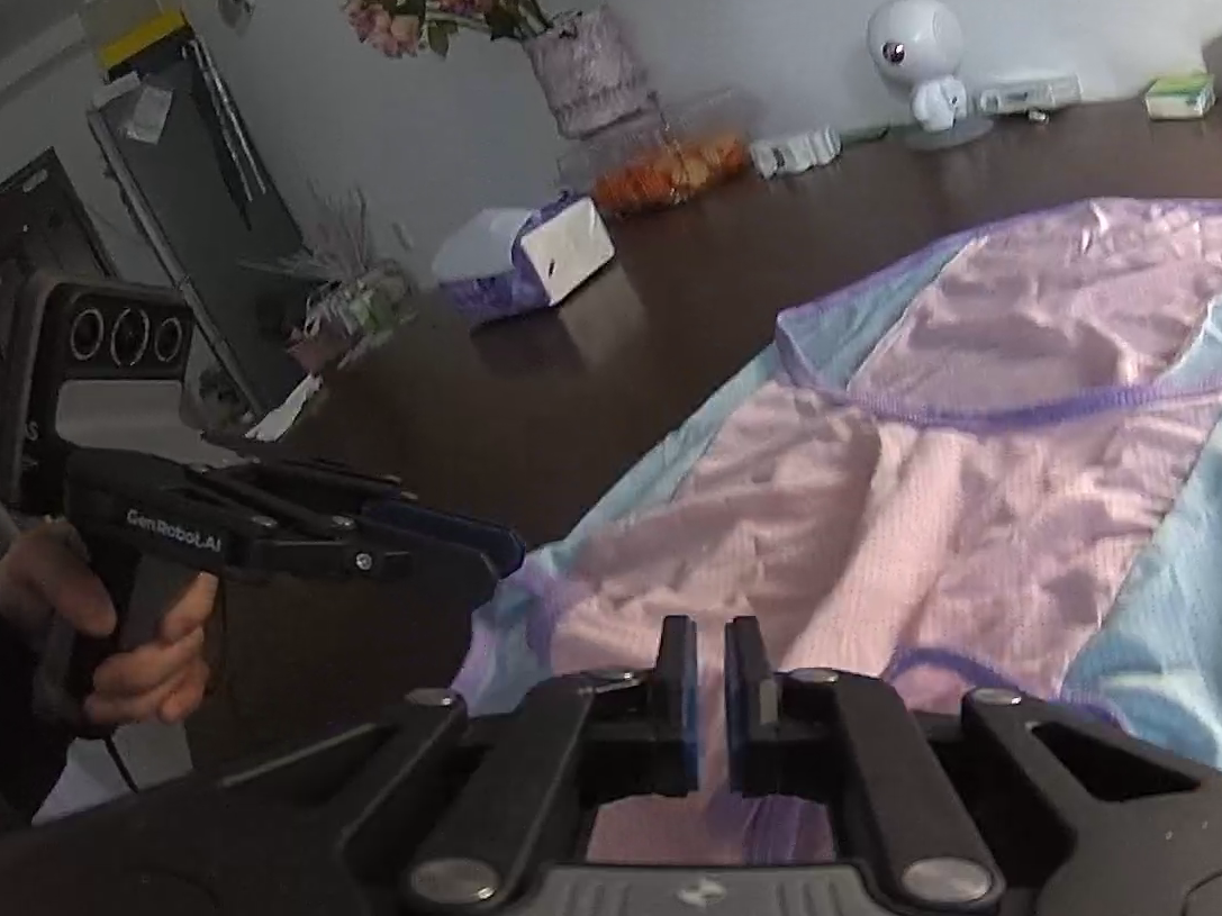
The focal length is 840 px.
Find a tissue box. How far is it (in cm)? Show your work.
Pixel: (509, 261)
Edges: (511, 209), (534, 309)
Size in the image = √((534 - 511)² + (309 - 209)²) = 103 px
Actual size ≈ 9.4 cm
Distance = focal length · actual size / size in the image = 840 · 9.4 / 103 = 76.7 cm
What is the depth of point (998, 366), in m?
0.35
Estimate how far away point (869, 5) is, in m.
0.75
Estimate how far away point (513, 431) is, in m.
0.53
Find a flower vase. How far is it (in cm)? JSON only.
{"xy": [590, 73], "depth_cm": 99.0}
